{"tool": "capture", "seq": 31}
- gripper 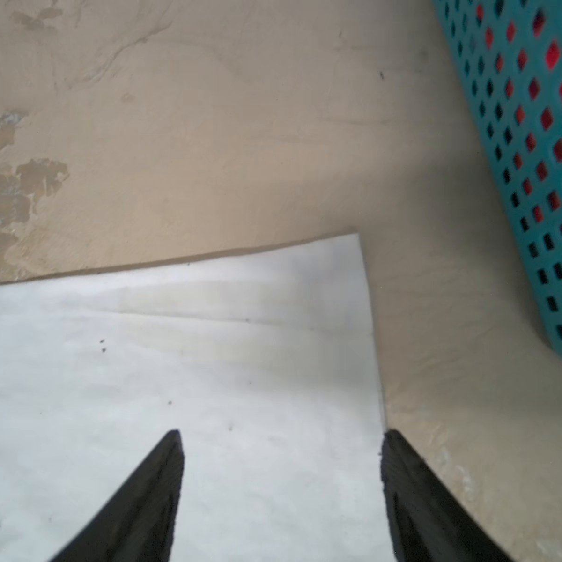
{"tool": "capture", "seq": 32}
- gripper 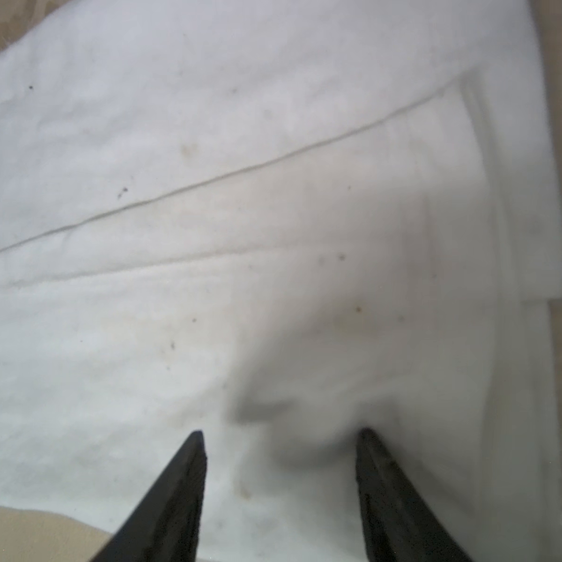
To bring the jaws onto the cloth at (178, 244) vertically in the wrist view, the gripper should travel 44 millimeters up.
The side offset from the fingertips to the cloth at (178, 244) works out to 38 millimeters left.
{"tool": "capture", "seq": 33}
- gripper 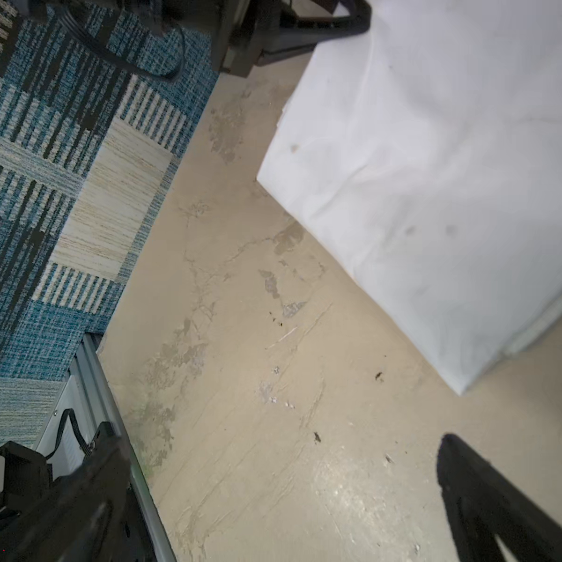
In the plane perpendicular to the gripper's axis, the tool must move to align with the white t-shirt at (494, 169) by 128 millimeters right and 57 millimeters up.
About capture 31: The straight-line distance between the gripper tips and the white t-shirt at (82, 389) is 131 millimeters.
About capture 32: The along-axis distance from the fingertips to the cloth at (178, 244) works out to 52 millimeters.
